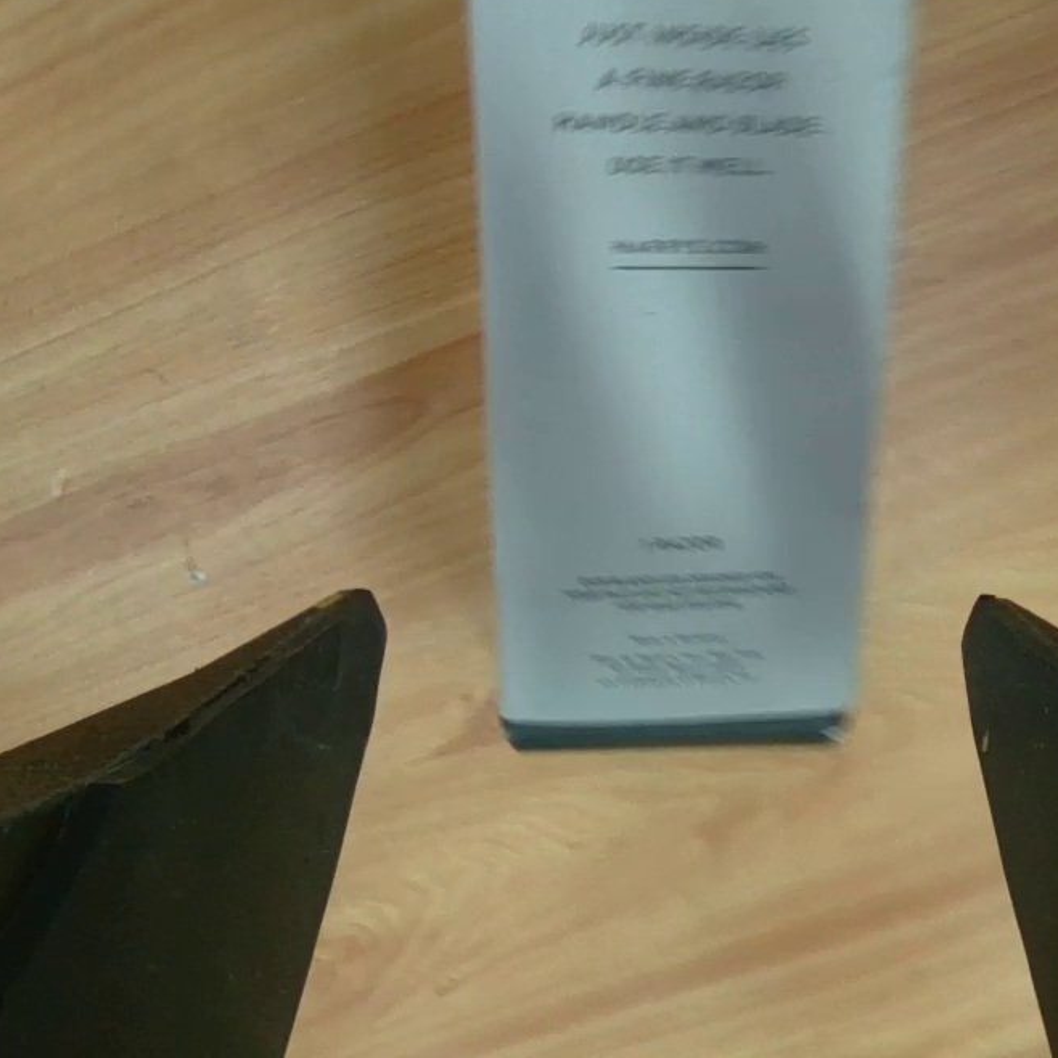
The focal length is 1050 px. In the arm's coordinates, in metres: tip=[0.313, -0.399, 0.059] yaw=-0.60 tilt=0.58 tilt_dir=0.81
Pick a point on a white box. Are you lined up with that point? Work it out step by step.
White box: pixel (688, 23)
Where the gripper would land: (669, 600)
Offset right in the image ≈ 0.002 m
Offset up in the image ≈ 0.079 m
Image right, in the arm's axes = (cos(yaw), sin(yaw)) = (cos(-0.60), sin(-0.60)) = (0.825, -0.565)
Image up, in the arm's axes = (-sin(yaw), cos(yaw)) = (0.565, 0.825)
Move = offset right * image right + offset up * image up = 0.002 * (0.825, -0.565) + 0.079 * (0.565, 0.825) = (0.046, 0.064) m
Target = tip + move = (0.313, -0.399) + (0.046, 0.064) = (0.359, -0.335) m
Length of the move = sqrt(0.046^2 + 0.064^2) = 0.079 m
Lined up (within 0.02 m)? 0.079 >= 0.02, so no
